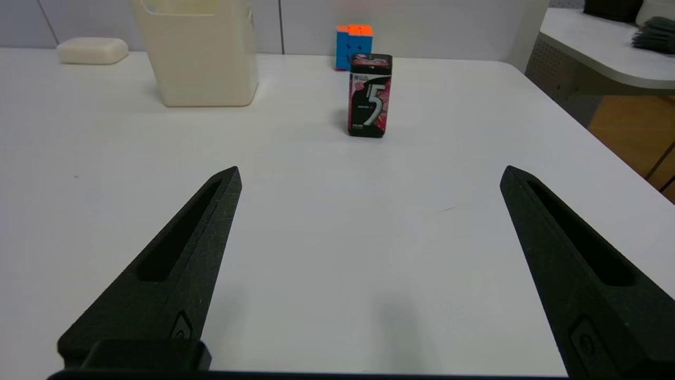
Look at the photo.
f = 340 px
Pixel column 56, row 209 appears at a camera distance of 28 centimetres.
The black gum tin located at column 370, row 94 has a depth from the camera of 35 centimetres.
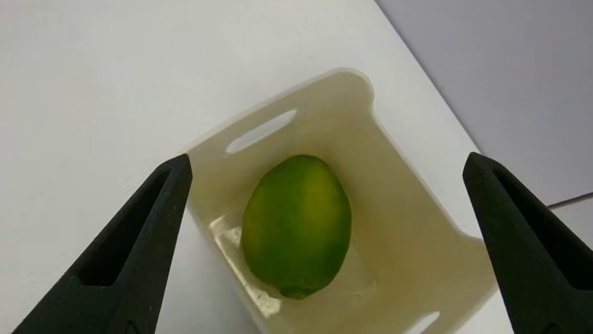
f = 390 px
Pixel column 546, row 37 appears at a camera distance of 24 centimetres.
Pixel column 14, row 307 has a depth from the camera of 24 centimetres.
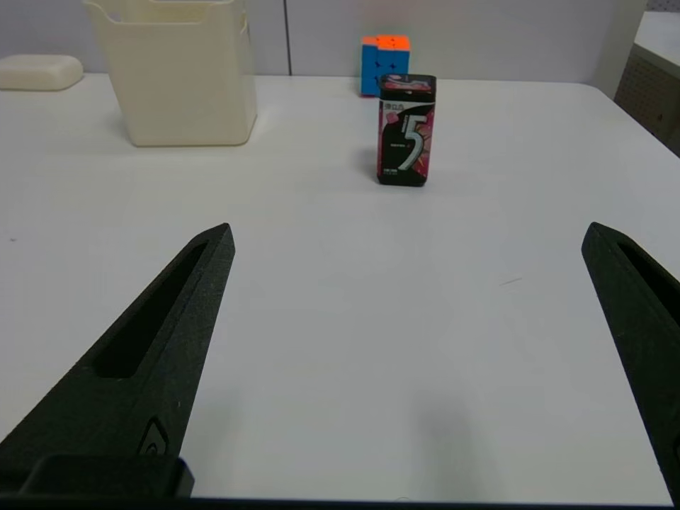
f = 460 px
The cream-white box located at column 178, row 77 appears at a camera distance of 40 centimetres.
Pixel column 401, row 197 has a depth from the camera of 37 centimetres.
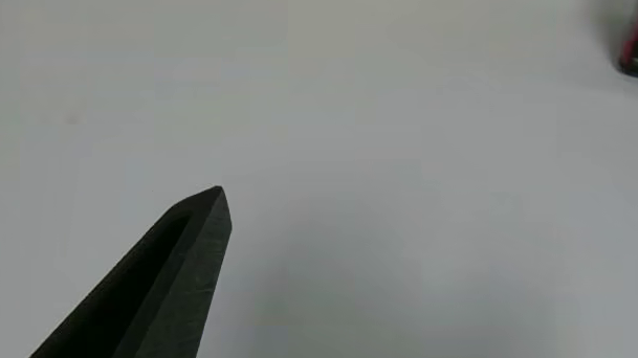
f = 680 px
Pixel column 258, row 228 appears at a camera distance of 31 centimetres.
Pixel column 489, row 215 has a depth from the camera of 30 centimetres.
